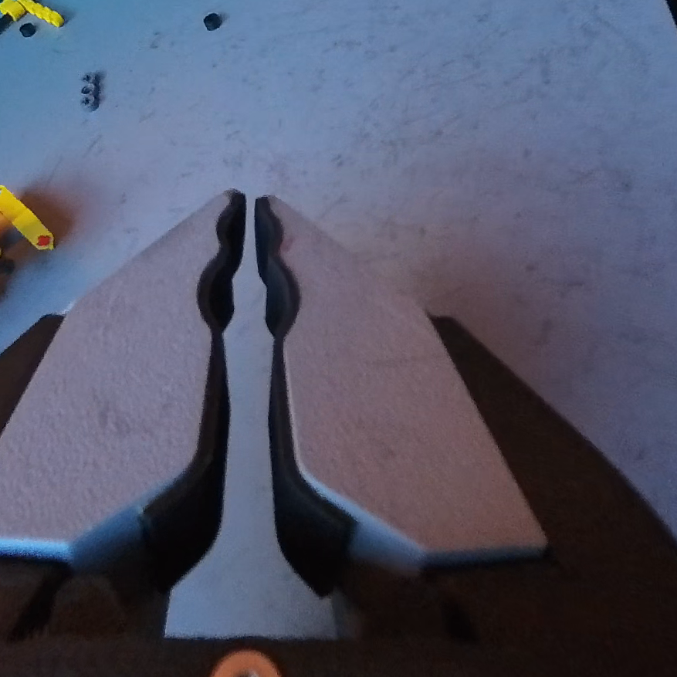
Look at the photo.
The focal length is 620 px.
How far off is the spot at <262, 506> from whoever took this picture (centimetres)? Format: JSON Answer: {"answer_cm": 17.9}
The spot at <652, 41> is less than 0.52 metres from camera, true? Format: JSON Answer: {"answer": true}
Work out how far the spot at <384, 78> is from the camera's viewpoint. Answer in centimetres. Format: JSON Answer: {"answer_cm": 23.9}
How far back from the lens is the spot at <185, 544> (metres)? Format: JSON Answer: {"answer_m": 0.075}
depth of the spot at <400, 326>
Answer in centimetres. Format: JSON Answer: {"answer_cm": 9.7}
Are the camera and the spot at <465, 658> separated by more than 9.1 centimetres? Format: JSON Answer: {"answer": false}
